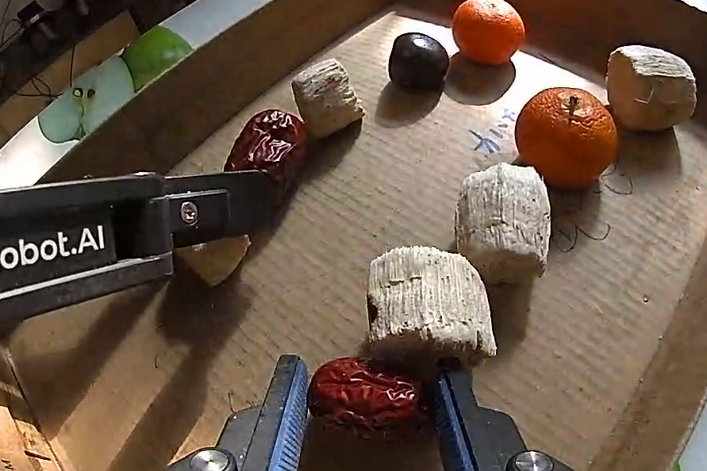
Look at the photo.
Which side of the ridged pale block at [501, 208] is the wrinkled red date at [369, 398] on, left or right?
left

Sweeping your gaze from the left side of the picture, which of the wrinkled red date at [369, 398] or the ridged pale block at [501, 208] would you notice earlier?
the wrinkled red date

